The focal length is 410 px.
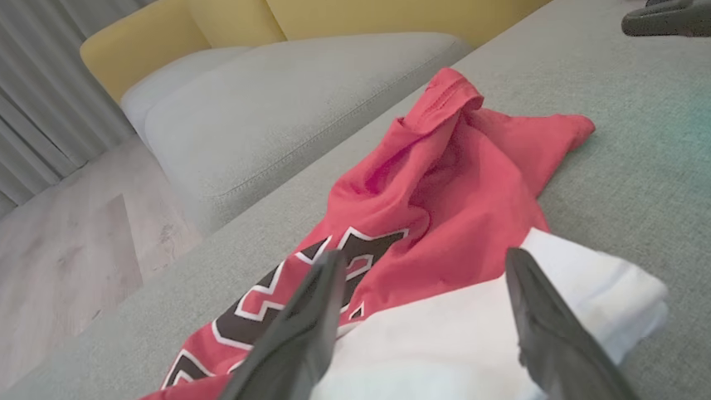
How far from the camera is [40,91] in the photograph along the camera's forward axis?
306.9cm

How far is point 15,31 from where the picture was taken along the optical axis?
2.941m

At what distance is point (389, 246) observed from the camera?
208mm

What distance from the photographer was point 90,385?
29.1 centimetres

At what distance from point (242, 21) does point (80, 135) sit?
2.048 meters

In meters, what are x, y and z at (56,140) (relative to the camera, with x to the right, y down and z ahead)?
(-2.075, -0.408, 3.168)

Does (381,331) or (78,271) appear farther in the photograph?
(78,271)

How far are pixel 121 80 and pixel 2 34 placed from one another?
96.3 centimetres

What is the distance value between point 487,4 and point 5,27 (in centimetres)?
336.8

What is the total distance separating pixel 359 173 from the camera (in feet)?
0.820

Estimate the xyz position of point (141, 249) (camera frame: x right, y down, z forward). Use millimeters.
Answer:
(-721, 172, 1493)

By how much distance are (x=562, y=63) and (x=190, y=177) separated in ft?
1.918

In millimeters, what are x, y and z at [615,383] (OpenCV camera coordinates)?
(42, 30, 58)

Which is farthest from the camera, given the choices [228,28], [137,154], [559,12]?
[137,154]

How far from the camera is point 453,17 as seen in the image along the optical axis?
80.7 centimetres

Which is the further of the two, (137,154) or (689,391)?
(137,154)

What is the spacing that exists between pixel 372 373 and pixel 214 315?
0.176 meters

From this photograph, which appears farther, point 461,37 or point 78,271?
point 78,271

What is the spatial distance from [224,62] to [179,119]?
0.526 m

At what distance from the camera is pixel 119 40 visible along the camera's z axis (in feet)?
8.439

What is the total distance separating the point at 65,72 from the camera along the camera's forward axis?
3115mm

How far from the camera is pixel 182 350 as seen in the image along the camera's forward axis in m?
0.205

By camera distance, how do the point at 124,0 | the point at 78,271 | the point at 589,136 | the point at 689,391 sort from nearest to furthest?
1. the point at 689,391
2. the point at 589,136
3. the point at 78,271
4. the point at 124,0
